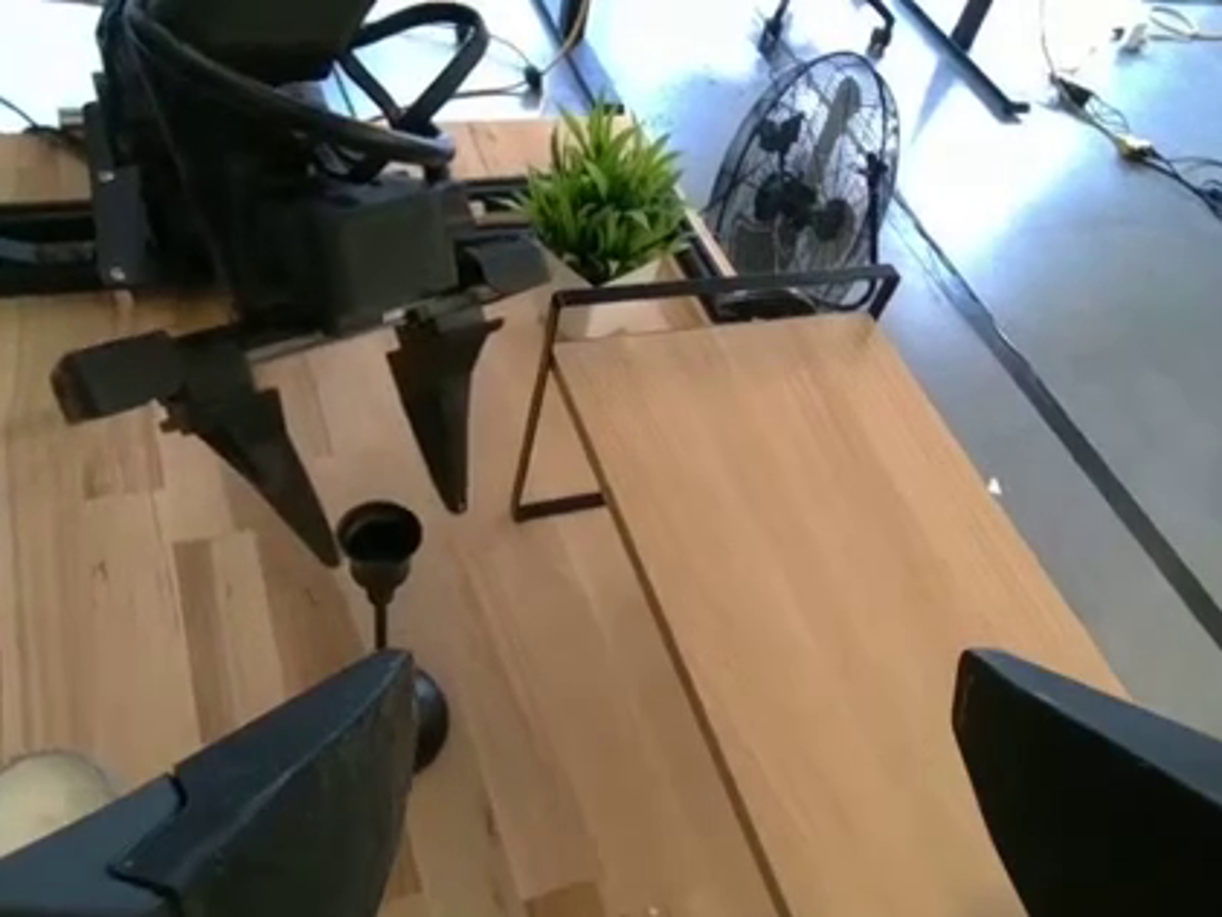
Q: If the robot exchanged the positions of the plant and the pale round cup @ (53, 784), would the pale round cup appear on the left or right of the plant?
A: right
Q: Suppose the picture is mirrored top-to-bottom. Is the pale round cup then to the right or left of the plant?
A: left
